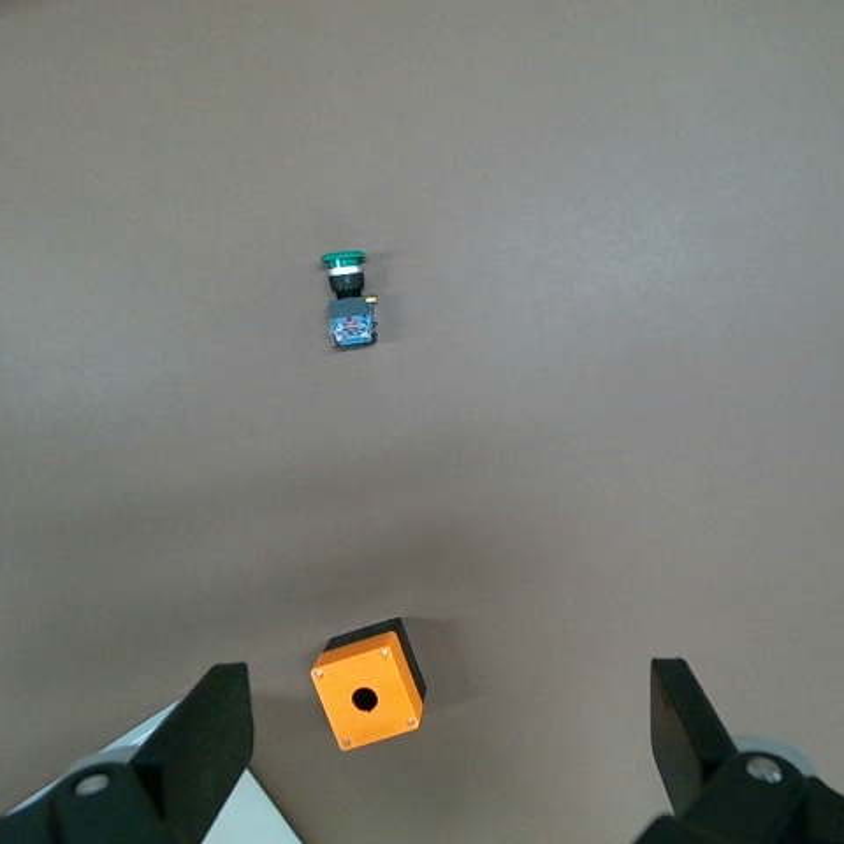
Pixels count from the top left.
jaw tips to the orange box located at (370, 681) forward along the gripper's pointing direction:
387 millimetres.
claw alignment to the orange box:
92 millimetres left and 202 millimetres down.
